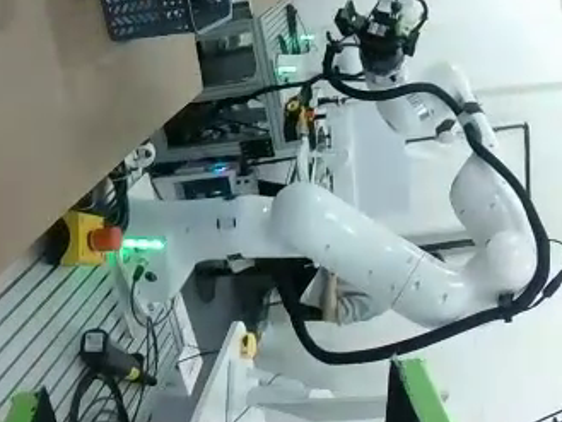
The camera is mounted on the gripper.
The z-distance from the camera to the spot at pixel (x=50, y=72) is 65.8 cm.
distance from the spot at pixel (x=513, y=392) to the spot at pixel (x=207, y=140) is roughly 197.2 cm
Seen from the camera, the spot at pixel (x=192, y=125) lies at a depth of 293.5 cm.
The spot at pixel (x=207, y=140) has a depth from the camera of 287.0 cm.
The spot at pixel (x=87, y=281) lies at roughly 96.9 cm from the camera.
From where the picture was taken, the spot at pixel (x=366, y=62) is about 110.3 cm away.
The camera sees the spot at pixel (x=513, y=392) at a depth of 292.8 cm.
